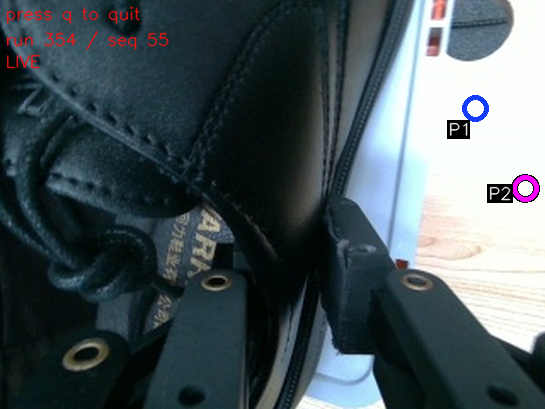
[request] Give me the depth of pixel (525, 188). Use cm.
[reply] 27.3 centimeters
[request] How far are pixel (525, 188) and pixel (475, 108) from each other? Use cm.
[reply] 6.9 centimeters
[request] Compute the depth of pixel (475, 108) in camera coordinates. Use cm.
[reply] 27.6 centimeters
